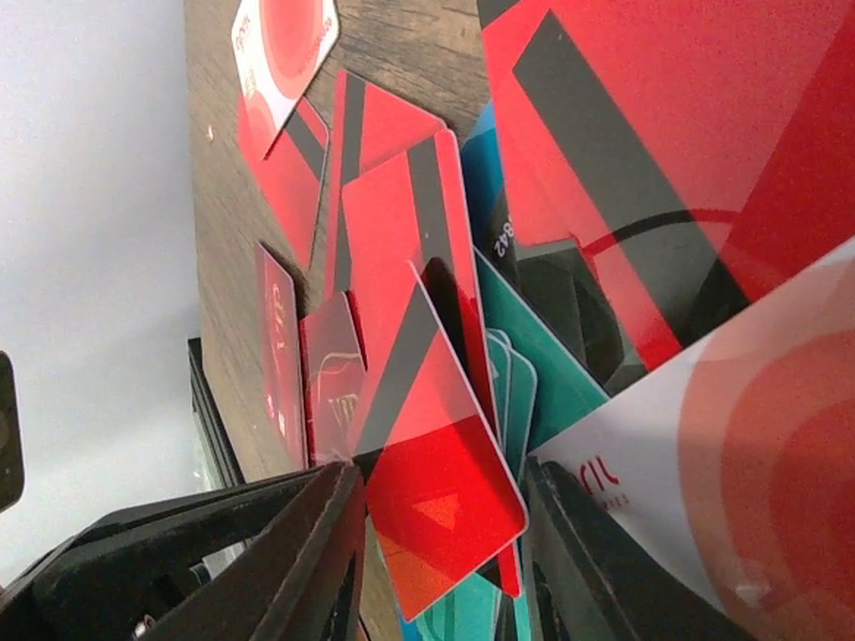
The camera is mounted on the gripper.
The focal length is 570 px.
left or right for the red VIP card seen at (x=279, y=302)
left

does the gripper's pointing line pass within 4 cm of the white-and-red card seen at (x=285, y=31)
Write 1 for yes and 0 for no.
0

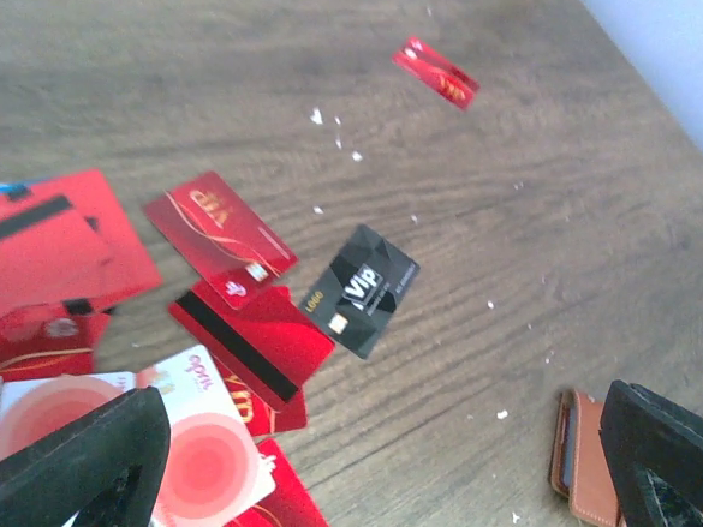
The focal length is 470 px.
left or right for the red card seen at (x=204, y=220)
left

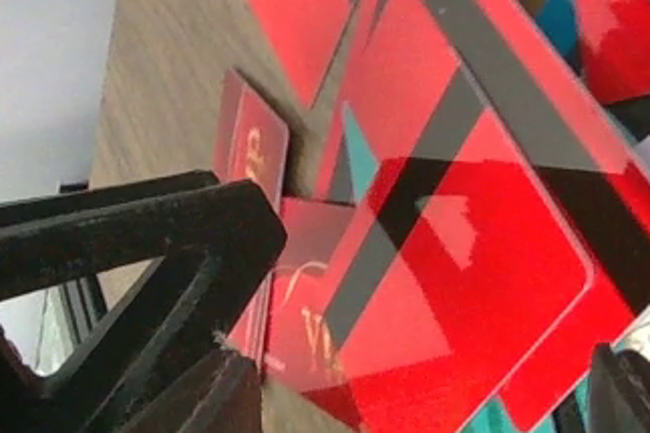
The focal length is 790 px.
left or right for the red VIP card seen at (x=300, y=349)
left

